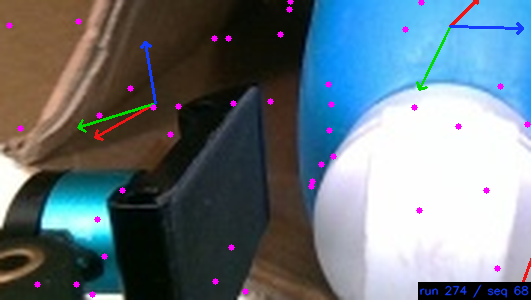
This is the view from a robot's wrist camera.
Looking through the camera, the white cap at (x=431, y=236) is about 9 cm away.
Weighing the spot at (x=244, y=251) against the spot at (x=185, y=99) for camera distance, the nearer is the spot at (x=244, y=251).
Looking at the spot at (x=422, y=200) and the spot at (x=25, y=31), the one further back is the spot at (x=25, y=31).
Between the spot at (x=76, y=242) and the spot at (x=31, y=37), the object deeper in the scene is the spot at (x=31, y=37).
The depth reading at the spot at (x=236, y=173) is 10 cm.
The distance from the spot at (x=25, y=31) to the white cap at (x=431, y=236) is 12 cm.
